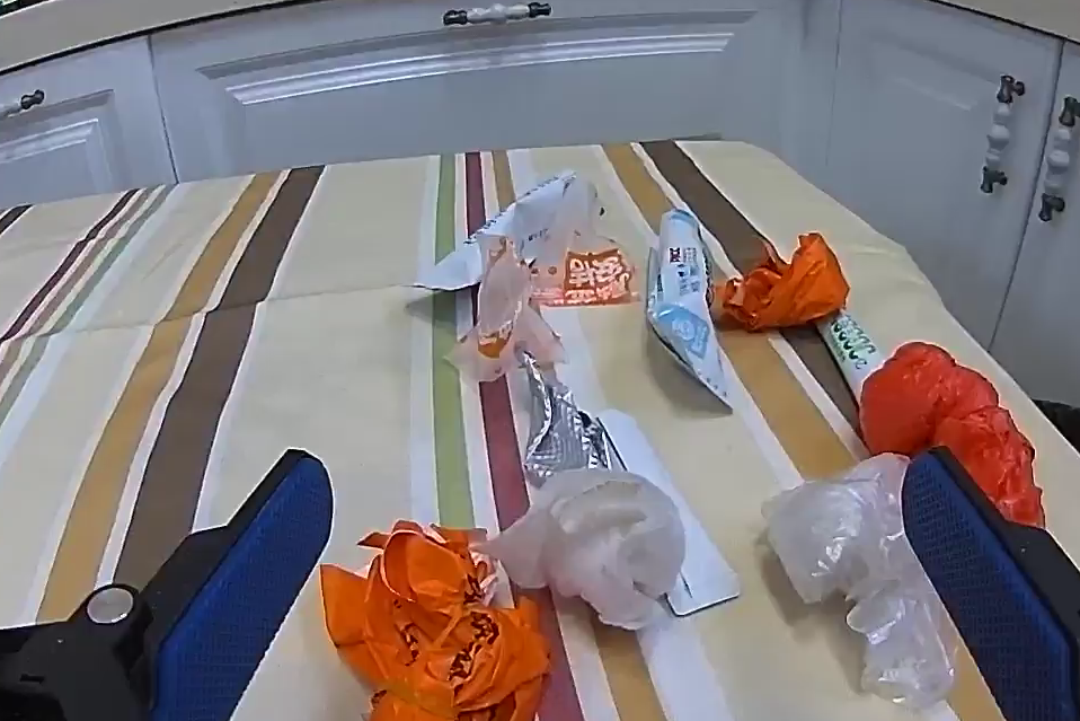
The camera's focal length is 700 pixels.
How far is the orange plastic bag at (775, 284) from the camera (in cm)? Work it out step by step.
Physical size ≈ 3.7 cm
Edge pixels: (765, 249), (788, 326)
Size in pixels = √((788 − 765)² + (326 − 249)²) = 80 px
Distance = focal length × physical size / size in pixels = 700 × 3.7 / 80 = 32.4 cm
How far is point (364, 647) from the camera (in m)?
0.16
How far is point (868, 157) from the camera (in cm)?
82.4
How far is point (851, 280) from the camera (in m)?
0.36
